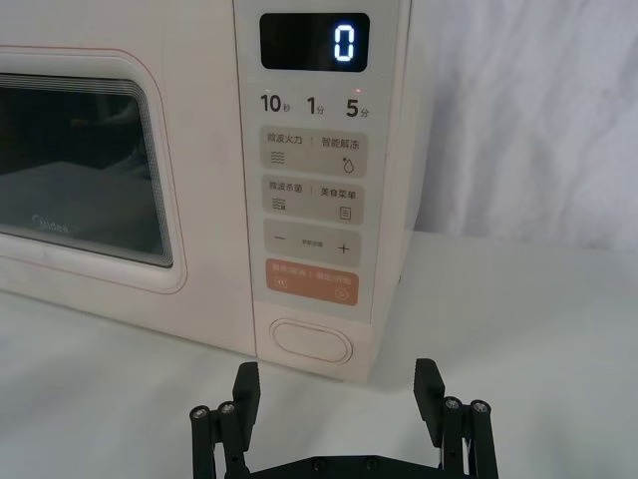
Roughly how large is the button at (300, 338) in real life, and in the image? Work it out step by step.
Actual size ≈ 5.7 cm
Opposite edges: (272, 332), (351, 351)
Apparent size = sqrt((351 - 272)^2 + (351 - 332)^2) = 81 px
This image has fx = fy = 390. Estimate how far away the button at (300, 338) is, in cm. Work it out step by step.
Distance = focal length * actual size / apparent size = 390 * 5.7 / 81 = 27.4 cm
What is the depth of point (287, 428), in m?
0.25
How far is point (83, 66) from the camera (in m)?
0.22
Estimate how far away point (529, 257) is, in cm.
46.1
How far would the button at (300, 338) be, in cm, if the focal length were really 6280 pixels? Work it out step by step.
Distance = focal length * actual size / apparent size = 6280 * 5.7 / 81 = 441.9 cm
